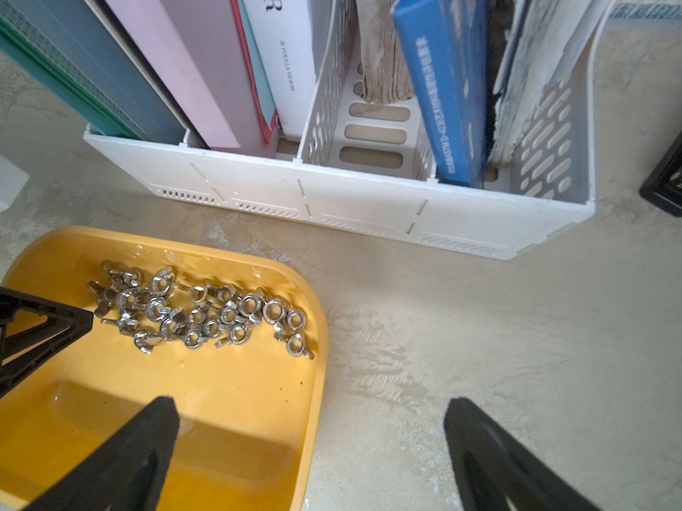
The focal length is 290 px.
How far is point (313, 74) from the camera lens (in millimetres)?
197

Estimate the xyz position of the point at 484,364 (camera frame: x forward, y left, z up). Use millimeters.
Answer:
(233, -106, -77)

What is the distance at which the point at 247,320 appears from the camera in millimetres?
235

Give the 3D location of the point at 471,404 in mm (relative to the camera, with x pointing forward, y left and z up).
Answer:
(95, -40, -43)

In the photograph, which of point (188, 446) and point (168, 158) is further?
point (188, 446)

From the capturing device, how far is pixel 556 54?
0.169 meters

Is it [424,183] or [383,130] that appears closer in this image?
[424,183]

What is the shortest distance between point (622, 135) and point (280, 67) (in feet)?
0.991

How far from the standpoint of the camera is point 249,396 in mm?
228

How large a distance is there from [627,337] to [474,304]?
0.348 ft

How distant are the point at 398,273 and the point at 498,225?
0.082 metres

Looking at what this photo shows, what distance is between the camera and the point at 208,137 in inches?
7.13

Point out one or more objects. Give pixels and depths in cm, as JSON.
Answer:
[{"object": "storage box", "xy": [215, 399], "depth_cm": 22.8}]

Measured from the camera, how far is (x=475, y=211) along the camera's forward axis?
18.7 cm

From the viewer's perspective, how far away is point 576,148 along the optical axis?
18.6cm

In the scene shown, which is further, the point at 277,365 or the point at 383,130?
the point at 383,130

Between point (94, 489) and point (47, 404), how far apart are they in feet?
0.863

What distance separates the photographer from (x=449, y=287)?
24.8 centimetres
